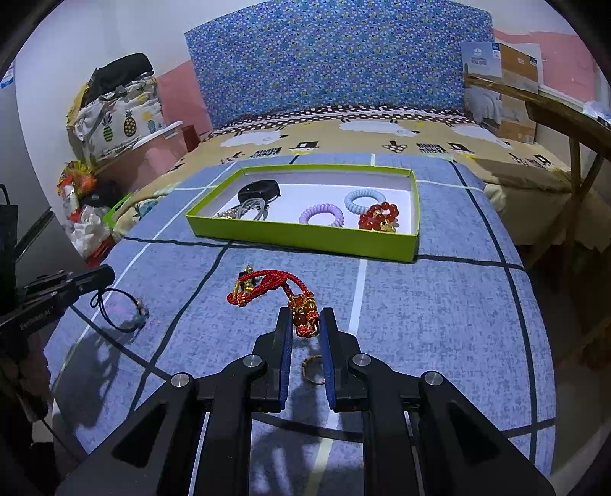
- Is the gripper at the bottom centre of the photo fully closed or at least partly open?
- Partly open
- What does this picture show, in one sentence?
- A robot gripper reaches over a cloth-covered table with a red braided bracelet and a shallow box of bracelets and hair ties, with a bed in the background.
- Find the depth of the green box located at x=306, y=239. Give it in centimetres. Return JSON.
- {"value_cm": 23.1}
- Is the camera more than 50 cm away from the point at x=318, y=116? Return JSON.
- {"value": true}
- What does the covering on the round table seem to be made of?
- It seems to be made of woven fabric.
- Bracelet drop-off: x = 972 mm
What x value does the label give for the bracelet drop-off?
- The label gives an x value of 972 mm.
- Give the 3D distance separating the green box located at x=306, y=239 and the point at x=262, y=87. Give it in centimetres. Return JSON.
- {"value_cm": 140.9}
